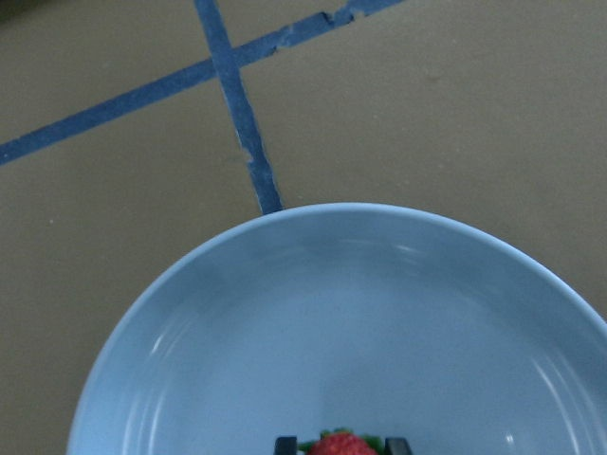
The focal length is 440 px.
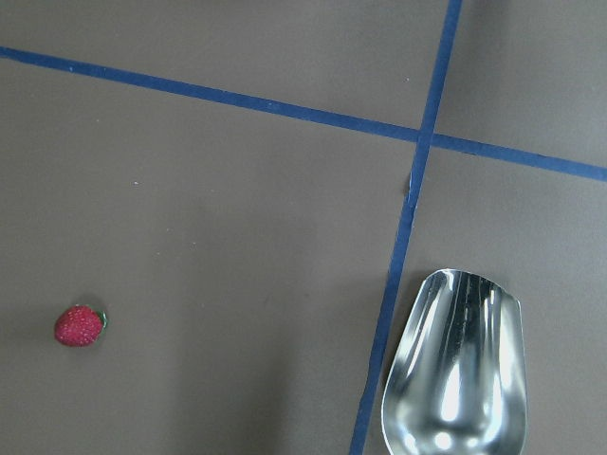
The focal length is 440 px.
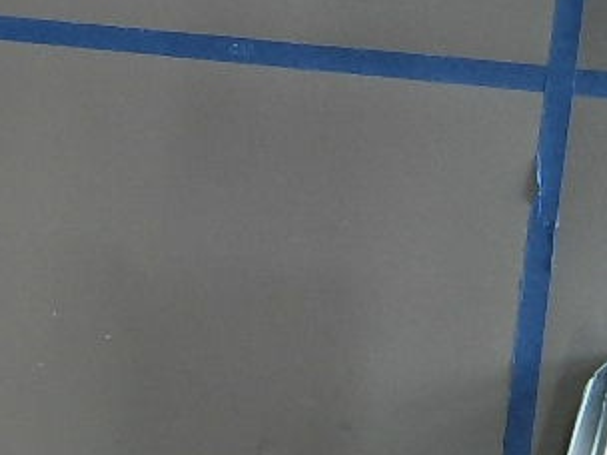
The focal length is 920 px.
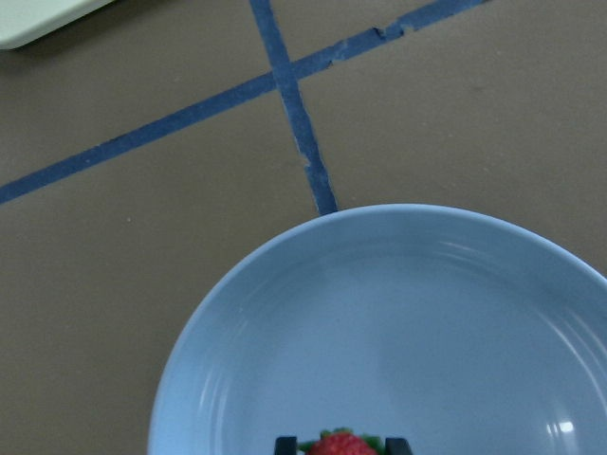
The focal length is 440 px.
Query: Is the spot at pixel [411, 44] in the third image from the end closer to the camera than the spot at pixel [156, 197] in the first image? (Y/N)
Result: N
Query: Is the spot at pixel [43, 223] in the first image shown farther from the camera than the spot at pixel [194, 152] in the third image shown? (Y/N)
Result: N
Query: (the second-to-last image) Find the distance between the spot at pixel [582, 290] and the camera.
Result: roughly 13.5 inches
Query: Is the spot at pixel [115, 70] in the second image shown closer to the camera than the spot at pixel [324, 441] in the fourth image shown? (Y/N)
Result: N
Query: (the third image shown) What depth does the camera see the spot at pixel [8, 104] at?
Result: roughly 14.3 inches
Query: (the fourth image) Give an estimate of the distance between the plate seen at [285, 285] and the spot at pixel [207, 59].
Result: roughly 4.9 inches
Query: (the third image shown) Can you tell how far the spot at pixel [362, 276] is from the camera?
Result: roughly 13.8 inches
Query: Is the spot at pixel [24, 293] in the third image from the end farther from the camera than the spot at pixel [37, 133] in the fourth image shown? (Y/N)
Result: Y
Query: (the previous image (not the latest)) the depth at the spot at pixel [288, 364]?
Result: roughly 13.8 inches
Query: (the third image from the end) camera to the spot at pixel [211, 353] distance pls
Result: roughly 13.4 inches
